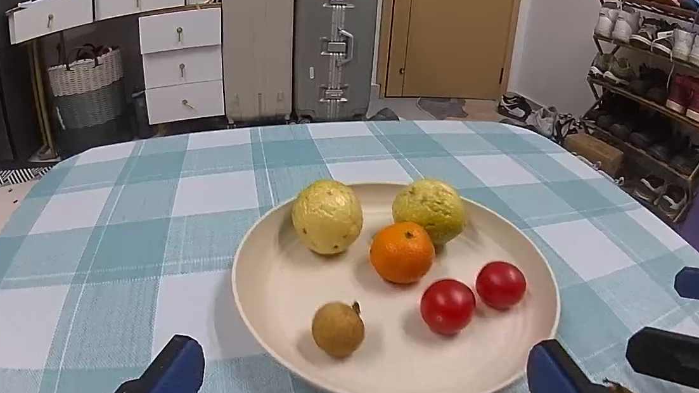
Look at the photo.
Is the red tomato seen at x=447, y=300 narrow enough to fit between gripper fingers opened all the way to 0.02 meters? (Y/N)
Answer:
N
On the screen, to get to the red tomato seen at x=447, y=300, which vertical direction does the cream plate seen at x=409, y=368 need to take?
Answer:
Up
